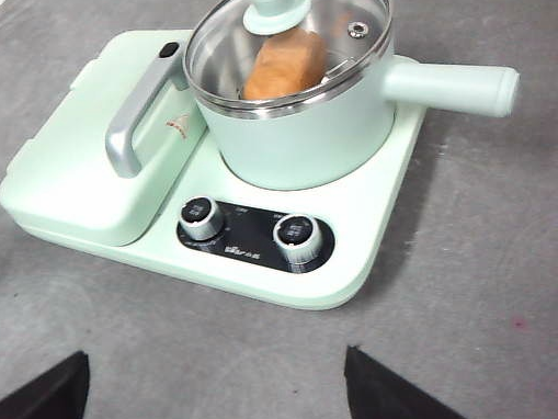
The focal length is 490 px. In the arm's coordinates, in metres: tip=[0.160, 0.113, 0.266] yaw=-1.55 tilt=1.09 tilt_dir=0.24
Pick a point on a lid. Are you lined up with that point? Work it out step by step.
Lid: at (352, 15)
Spot straight below the gripper: below the image
Error right in the image ≈ 0.067 m
Error up in the image ≈ 0.302 m
Image right, in the arm's axes = (cos(yaw), sin(yaw)) = (cos(-1.55), sin(-1.55)) = (0.021, -1.000)
Image up, in the arm's axes = (-sin(yaw), cos(yaw)) = (1.000, 0.021)
Move = error right × image right + error up × image up = 0.067 × (0.021, -1.000) + 0.302 × (1.000, 0.021) = (0.303, -0.061) m
Goal = tip + move = (0.160, 0.113) + (0.303, -0.061) = (0.463, 0.052) m
Distance to move = √(0.303² + (-0.061)²) = 0.309 m
Lined up (within 0.02 m)? 0.309 ≥ 0.02, so no
